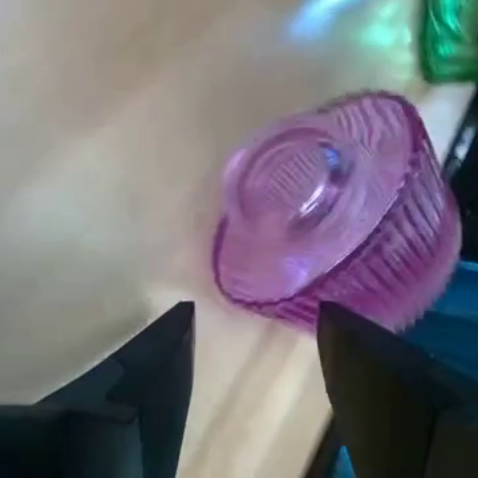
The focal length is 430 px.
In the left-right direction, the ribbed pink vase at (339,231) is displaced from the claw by 2.4 centimetres right.
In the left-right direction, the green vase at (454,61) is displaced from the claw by 12.5 centimetres right.
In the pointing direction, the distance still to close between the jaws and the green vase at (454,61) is 16.6 centimetres.
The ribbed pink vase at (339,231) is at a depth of 11.7 centimetres.
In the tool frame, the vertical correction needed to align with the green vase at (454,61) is 7.0 centimetres up.
